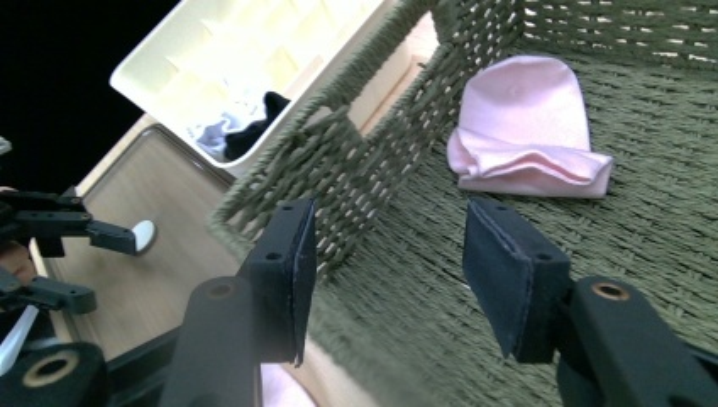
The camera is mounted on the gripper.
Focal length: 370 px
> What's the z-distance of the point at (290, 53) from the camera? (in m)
0.358m
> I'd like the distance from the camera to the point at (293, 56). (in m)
0.360m
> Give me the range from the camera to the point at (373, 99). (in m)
0.311m
